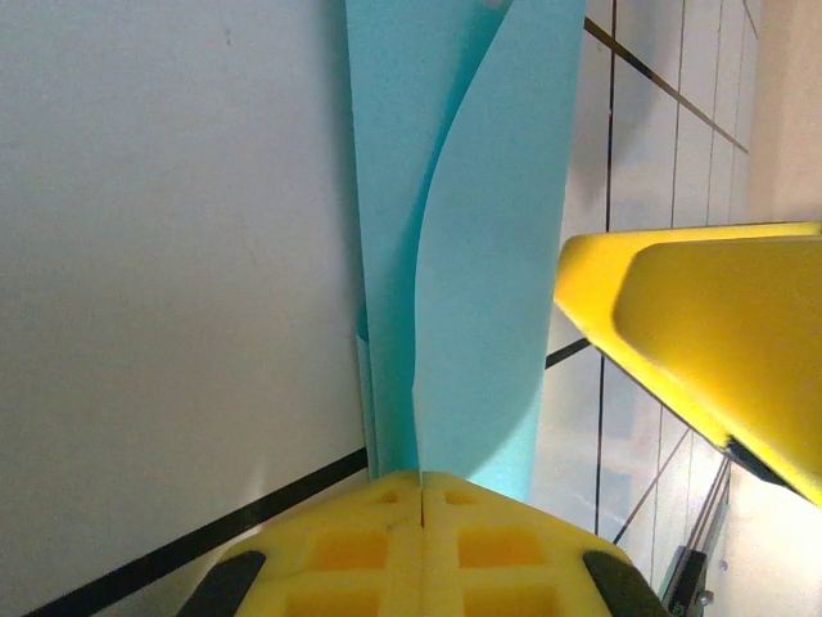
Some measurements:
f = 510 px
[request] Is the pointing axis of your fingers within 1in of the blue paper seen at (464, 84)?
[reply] No
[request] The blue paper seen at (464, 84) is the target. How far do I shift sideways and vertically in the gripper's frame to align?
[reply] Right 0.9cm, up 6.8cm
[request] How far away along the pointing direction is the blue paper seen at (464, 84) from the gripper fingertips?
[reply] Around 3.7cm
